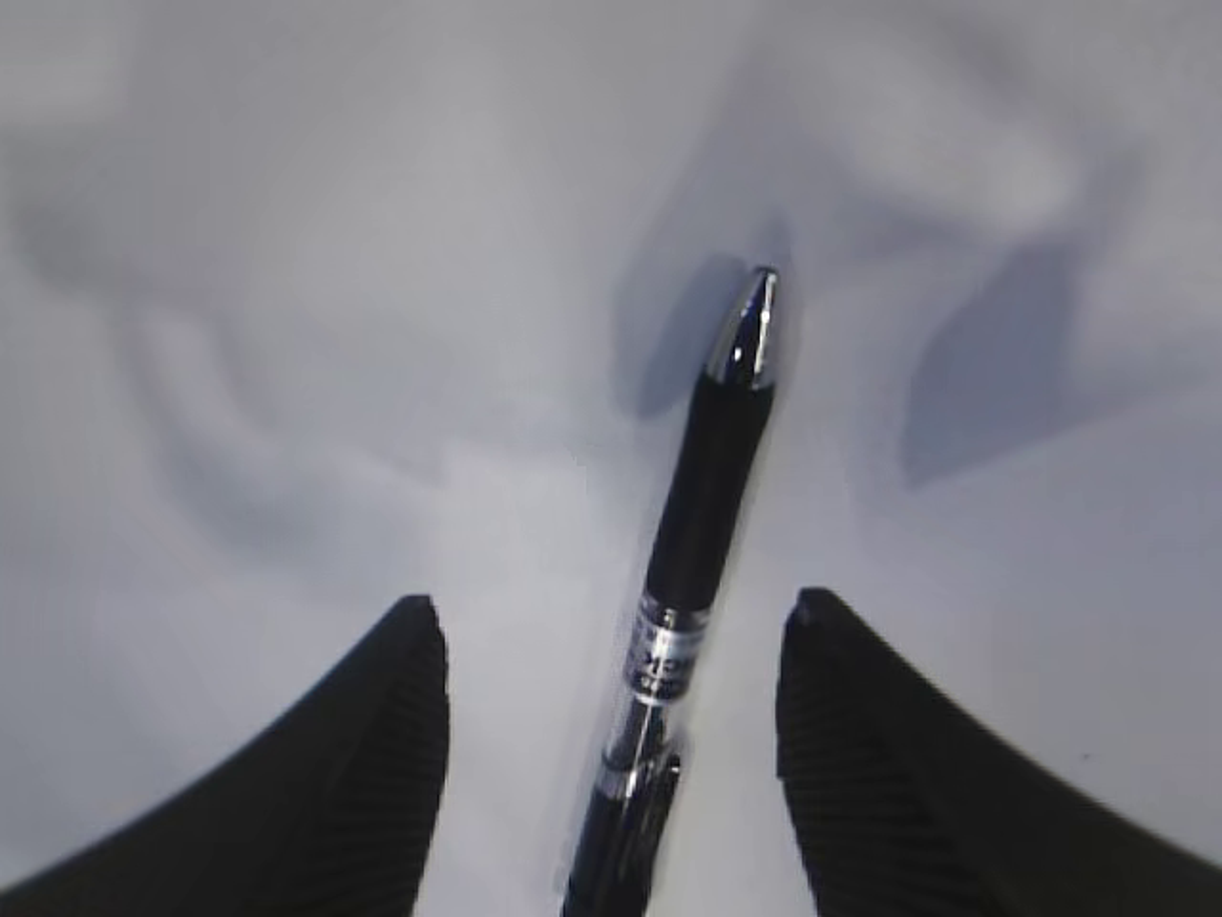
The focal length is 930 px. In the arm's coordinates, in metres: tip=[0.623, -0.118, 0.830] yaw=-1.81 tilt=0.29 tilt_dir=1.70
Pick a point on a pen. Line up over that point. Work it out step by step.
Pen: at (692, 595)
Where the gripper would land: (657, 478)
Gap right in the picture ≈ 0.008 m
Gap up in the picture ≈ -0.012 m
Picture right, in the arm's axes = (cos(yaw), sin(yaw)) = (cos(-1.81), sin(-1.81)) = (-0.237, -0.972)
Picture up, in the arm's axes = (-sin(yaw), cos(yaw)) = (0.972, -0.237)
Move = gap right · picture right + gap up · picture up = 0.008 · (-0.237, -0.972) + (-0.012) · (0.972, -0.237) = (-0.014, -0.005) m
New position = tip + move = (0.623, -0.118) + (-0.014, -0.005) = (0.609, -0.123) m
Length of the move = √((-0.014)² + (-0.005)²) = 0.015 m
Lined up already (within 0.02 m)? 0.015 < 0.02, so yes
